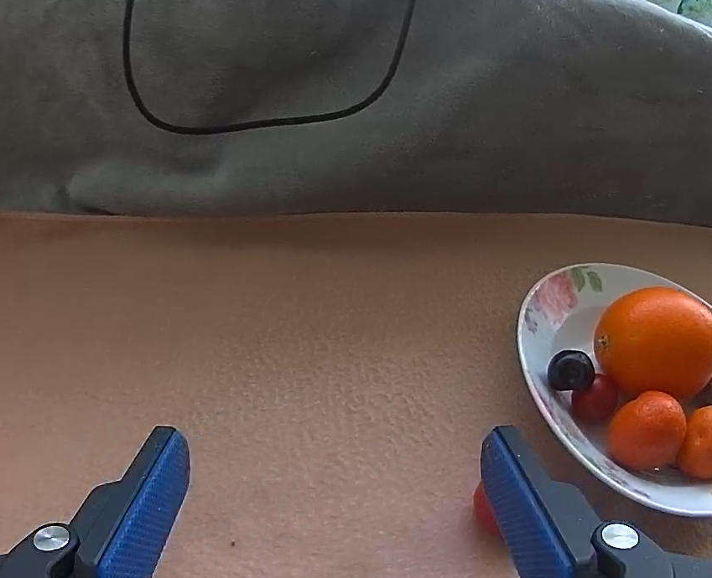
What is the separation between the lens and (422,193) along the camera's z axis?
327mm

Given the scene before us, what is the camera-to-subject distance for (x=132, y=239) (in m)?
0.32

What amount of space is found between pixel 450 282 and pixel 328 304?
80 millimetres

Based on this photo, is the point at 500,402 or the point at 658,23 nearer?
the point at 500,402

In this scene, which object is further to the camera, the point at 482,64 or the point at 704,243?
the point at 704,243

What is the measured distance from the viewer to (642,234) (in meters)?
0.38

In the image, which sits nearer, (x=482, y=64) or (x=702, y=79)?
(x=482, y=64)

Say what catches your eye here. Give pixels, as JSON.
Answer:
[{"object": "tomato", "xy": [483, 503]}]

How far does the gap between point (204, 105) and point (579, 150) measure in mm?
249

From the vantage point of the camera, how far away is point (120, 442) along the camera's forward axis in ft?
0.70

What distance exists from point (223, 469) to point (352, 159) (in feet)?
0.62

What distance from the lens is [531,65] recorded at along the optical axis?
27.9 cm

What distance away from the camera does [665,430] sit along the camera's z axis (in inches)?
7.92

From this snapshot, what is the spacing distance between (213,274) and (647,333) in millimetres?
244

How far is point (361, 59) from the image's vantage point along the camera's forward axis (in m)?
0.28

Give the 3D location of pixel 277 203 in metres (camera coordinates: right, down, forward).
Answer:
(-0.049, -0.054, 0.318)

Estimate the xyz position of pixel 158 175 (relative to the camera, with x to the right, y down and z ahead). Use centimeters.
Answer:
(-12.7, -7.4, 31.0)

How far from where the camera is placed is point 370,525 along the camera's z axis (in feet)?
0.65
